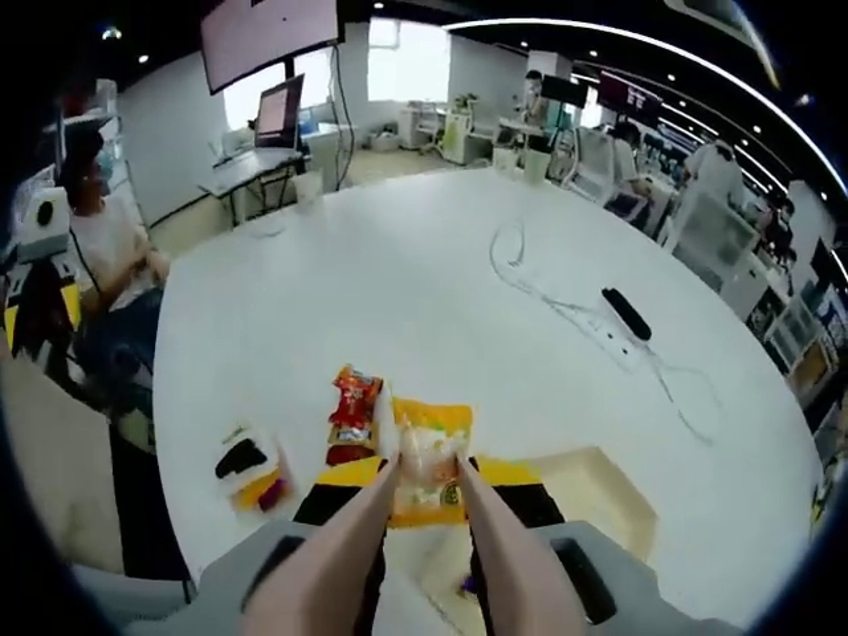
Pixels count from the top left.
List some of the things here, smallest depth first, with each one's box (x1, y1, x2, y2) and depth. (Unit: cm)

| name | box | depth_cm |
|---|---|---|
| beige tray | [419, 447, 657, 636] | 21.0 |
| red snack packet | [329, 366, 383, 428] | 22.6 |
| white power strip | [571, 311, 645, 372] | 35.2 |
| black handheld device | [602, 288, 652, 342] | 37.6 |
| white office chair | [562, 127, 615, 205] | 149.4 |
| white office chair | [468, 101, 498, 140] | 277.9 |
| white office chair | [416, 102, 443, 155] | 344.7 |

